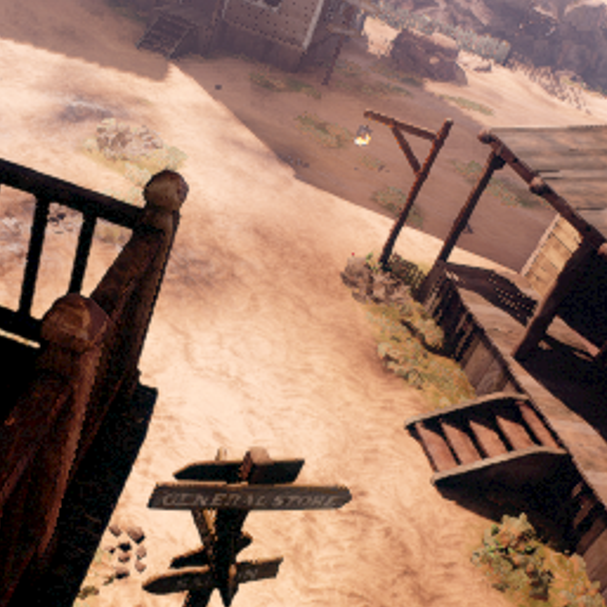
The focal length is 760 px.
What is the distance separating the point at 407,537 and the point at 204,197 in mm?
9143

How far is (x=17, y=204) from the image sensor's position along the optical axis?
13.8m

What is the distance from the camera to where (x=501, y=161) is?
48.1 feet

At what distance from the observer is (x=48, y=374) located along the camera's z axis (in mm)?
1992

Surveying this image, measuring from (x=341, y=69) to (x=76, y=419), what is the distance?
93.2ft

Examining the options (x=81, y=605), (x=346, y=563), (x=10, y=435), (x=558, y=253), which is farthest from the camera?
(x=558, y=253)

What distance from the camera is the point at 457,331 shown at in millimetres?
14662

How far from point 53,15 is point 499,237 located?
1570 centimetres

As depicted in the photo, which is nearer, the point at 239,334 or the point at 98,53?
the point at 239,334

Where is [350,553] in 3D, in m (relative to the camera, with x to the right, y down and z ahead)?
(0.52, 3.15, 9.76)

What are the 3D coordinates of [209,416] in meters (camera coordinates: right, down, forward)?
(-1.43, 1.65, 10.90)

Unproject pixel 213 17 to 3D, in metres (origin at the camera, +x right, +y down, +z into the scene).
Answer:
(-3.11, -9.47, 24.83)

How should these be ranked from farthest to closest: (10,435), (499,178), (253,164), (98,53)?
(499,178), (98,53), (253,164), (10,435)

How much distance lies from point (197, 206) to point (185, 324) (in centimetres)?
449

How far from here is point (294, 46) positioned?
2638 cm

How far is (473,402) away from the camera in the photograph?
486 inches

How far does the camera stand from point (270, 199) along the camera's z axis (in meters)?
17.8

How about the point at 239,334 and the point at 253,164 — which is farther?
the point at 253,164

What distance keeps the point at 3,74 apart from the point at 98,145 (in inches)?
172

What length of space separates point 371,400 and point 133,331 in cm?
981

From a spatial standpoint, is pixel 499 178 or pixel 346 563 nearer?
pixel 346 563

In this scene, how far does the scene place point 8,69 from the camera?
62.6 ft

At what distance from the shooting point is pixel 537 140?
45.3 ft
